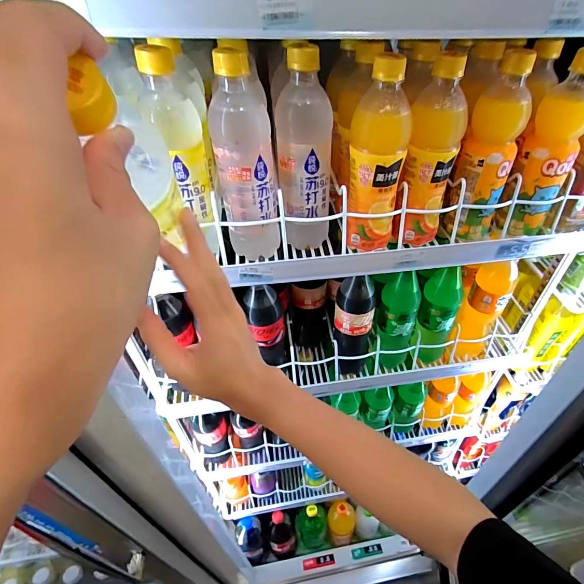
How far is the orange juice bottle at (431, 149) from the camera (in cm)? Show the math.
Opposite edges: (448, 51), (421, 246)
Actual size ≈ 23.2 cm
Size in the image = sqrt((448 - 421)^2 + (246 - 51)^2) = 197 px
Focal length ≈ 360 px
Depth = focal length * actual size / size in the image = 360 * 23.2 / 197 = 42.4 cm
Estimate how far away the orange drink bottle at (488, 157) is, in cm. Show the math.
Opposite edges: (524, 49), (456, 240)
Actual size ≈ 24.2 cm
Size in the image = sqrt((524 - 456)^2 + (240 - 49)^2) = 203 px
Depth = focal length * actual size / size in the image = 360 * 24.2 / 203 = 42.9 cm
